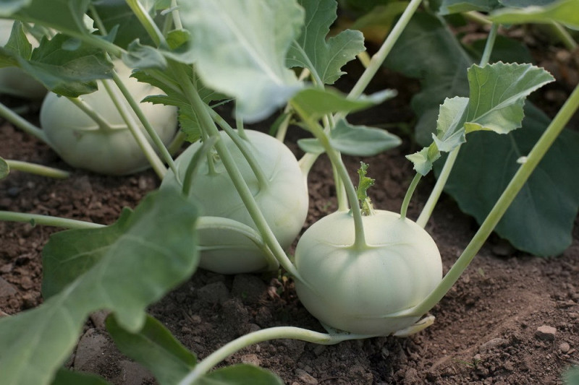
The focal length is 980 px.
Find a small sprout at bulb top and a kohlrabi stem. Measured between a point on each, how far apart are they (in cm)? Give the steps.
Small sprout at bulb top: at (364, 190), depth ≈ 61.0 cm
Kohlrabi stem: at (234, 171), depth ≈ 58.4 cm
Difference in the image plane ≈ 8.0 cm
Depth difference = 61.0 - 58.4 = 2.6 cm
Total distance = √(difference in the image plane² + depth difference²) = √(8.0² + 2.6²) = 8.4 cm
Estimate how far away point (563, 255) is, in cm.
74.4
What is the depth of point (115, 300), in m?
0.470
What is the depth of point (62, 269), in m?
0.551
